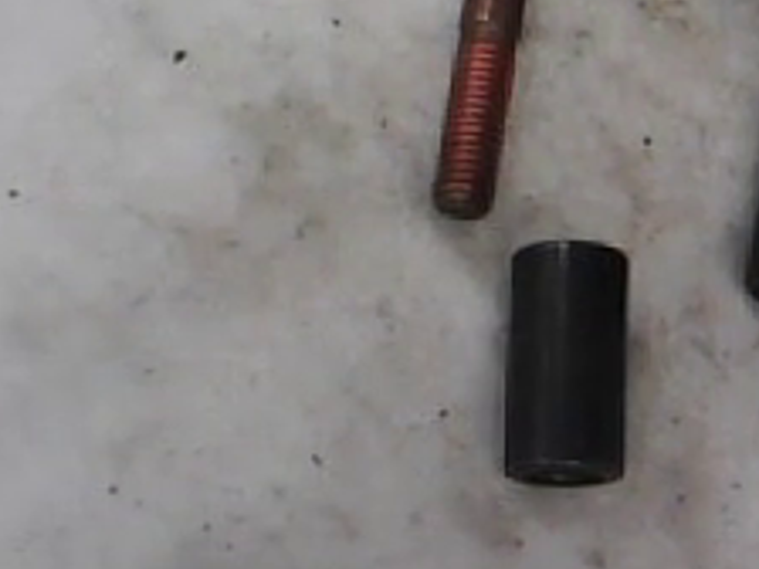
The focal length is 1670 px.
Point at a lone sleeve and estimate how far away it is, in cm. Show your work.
Position in the image: (574, 364)
Edges: (562, 486), (569, 242)
Apparent size = √((569 - 562)² + (486 - 242)²) = 244 px
Actual size ≈ 3.5 cm
Depth = focal length · actual size / apparent size = 1670 · 3.5 / 244 = 24.0 cm
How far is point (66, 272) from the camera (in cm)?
23.6
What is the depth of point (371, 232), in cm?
25.0
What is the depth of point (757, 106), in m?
0.28
